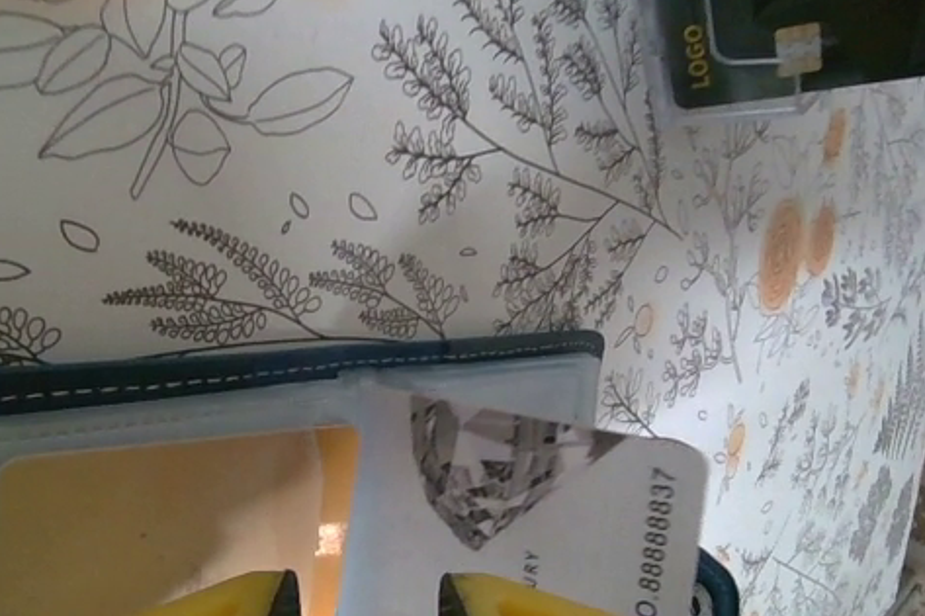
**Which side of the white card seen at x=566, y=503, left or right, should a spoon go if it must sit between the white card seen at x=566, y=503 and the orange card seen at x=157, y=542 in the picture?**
Left

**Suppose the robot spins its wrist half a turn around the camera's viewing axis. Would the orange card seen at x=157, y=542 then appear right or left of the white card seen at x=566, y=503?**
Right

